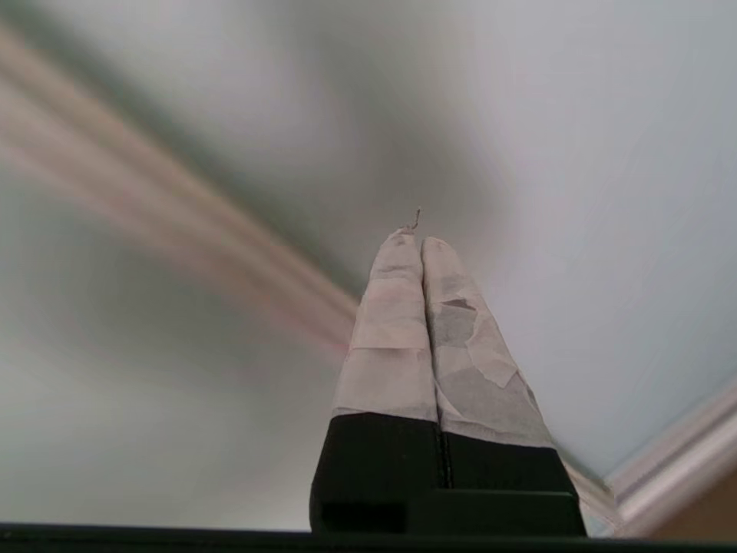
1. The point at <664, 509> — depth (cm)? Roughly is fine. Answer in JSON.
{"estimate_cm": 61}
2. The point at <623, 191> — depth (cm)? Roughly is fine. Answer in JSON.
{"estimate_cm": 35}
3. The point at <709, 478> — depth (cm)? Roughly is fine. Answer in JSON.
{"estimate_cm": 62}
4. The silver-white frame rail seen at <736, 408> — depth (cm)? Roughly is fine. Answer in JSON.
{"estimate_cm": 60}
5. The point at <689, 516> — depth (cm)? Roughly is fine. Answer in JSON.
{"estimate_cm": 61}
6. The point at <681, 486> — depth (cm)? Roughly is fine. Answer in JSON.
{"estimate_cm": 63}
